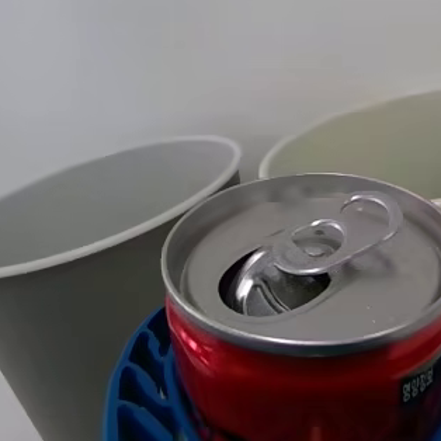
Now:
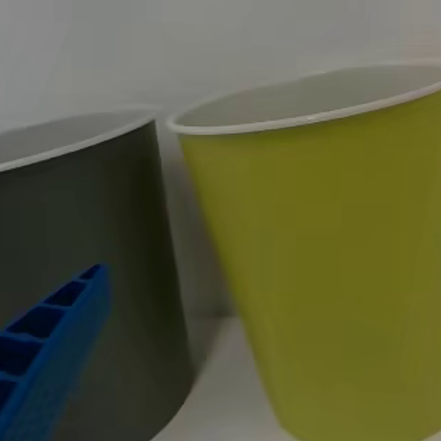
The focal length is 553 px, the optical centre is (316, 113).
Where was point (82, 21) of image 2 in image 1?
[138, 35]
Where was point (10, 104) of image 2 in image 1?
[66, 123]
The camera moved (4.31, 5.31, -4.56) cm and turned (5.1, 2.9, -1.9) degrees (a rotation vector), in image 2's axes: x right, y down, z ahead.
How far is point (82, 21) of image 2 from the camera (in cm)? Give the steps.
In image 1: (138, 35)
Lens distortion: small
Without the rotation = (138, 35) rotated by (-5.1, -2.9, 1.9) degrees = (110, 77)
Disparity in y = 77 - 21 = 56 px
Pixels from centre = 77 - 113 = -36 px
Depth = (focal length * move down - pixels from centre * move ahead) / disparity = (553 * 5.31 - (-36) * (-4.56)) / 56 = (2936.43 - 164.16) / 56 = 2772.27 / 56 = 49.5 cm
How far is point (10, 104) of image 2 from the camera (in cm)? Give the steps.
In image 1: (66, 123)
Lens distortion: small
Without the rotation = (66, 123) rotated by (-5.1, -2.9, 1.9) degrees = (29, 164)
Disparity in y = 164 - 104 = 60 px
Pixels from centre = 164 - 113 = 51 px
Depth = (focal length * move down - pixels from centre * move ahead) / disparity = (553 * 5.31 - 51 * (-4.56)) / 60 = (2936.43 - (-232.56)) / 60 = 3168.99 / 60 = 52.8 cm
